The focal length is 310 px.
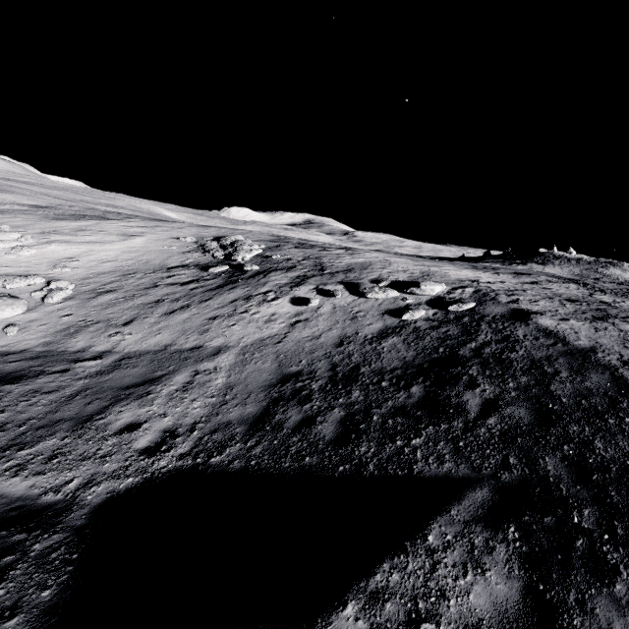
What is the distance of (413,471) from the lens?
235 inches

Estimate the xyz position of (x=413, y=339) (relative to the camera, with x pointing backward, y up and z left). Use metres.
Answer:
(-10.51, -0.84, -3.30)

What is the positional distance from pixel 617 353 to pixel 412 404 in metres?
6.26

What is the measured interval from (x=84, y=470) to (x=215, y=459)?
2644 millimetres

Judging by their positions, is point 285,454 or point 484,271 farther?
point 484,271

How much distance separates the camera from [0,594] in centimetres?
429

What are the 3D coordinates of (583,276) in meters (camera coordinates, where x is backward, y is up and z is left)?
(-52.22, 6.28, -44.63)

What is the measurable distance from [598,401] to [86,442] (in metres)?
11.5

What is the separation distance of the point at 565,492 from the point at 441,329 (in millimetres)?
6203

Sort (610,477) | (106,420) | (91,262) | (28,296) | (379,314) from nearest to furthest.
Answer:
1. (610,477)
2. (106,420)
3. (379,314)
4. (28,296)
5. (91,262)

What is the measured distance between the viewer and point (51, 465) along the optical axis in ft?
21.5

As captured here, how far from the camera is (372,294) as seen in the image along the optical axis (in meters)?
13.6

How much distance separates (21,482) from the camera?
6184 mm

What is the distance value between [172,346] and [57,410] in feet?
12.7

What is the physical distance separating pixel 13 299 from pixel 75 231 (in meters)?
11.4

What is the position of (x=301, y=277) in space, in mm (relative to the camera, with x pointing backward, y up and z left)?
(-16328, 1913, 689)

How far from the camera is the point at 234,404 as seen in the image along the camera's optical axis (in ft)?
27.5

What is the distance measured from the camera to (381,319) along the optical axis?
471 inches

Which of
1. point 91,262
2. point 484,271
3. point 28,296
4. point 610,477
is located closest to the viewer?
point 610,477

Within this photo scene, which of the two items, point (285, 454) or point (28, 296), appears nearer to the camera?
point (285, 454)

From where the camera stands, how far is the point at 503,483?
555 cm

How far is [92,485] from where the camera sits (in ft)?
20.4
